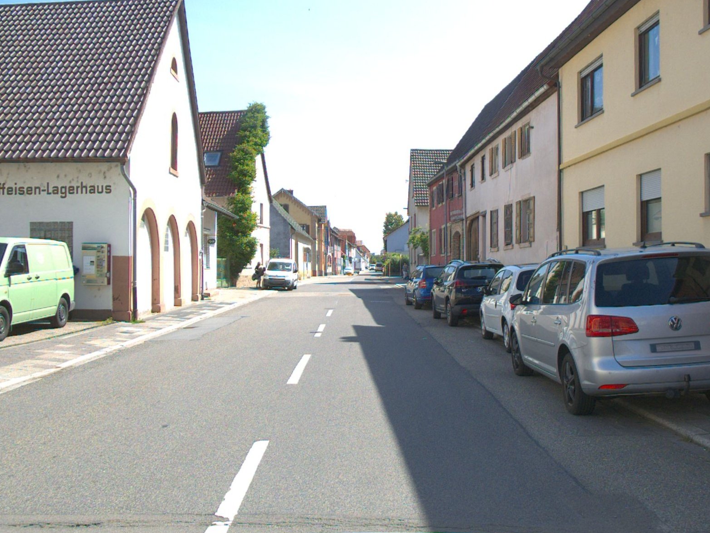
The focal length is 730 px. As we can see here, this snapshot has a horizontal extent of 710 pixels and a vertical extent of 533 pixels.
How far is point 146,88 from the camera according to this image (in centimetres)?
2052

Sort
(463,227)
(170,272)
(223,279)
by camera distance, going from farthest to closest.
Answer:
(223,279) → (463,227) → (170,272)

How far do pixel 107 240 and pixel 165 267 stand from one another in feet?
17.2

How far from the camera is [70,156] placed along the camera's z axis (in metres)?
18.5

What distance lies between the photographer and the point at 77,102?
2015 centimetres

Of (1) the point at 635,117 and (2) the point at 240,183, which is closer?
(1) the point at 635,117

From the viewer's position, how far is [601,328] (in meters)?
7.11

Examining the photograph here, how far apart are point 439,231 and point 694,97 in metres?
30.6

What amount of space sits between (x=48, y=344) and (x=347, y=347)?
5.64 metres

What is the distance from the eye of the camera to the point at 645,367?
693 centimetres

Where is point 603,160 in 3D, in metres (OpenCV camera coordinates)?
(5.89, -2.40, 17.42)

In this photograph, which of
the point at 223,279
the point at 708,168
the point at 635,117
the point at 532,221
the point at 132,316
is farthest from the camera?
the point at 223,279

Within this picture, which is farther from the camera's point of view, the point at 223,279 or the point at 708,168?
the point at 223,279

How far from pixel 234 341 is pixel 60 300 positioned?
16.4 ft

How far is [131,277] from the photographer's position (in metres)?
19.2

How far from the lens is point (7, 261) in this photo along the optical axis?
14.5 meters

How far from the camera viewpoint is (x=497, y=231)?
92.8ft

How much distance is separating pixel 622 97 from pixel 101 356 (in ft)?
39.4

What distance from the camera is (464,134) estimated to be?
47349mm

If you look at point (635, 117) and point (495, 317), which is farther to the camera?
point (635, 117)

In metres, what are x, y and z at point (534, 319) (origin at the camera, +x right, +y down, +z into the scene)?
(2.22, 0.63, 9.09)

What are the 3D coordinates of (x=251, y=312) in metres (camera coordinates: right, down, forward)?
(-3.29, 1.39, 23.43)

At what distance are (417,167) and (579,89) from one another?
140 ft
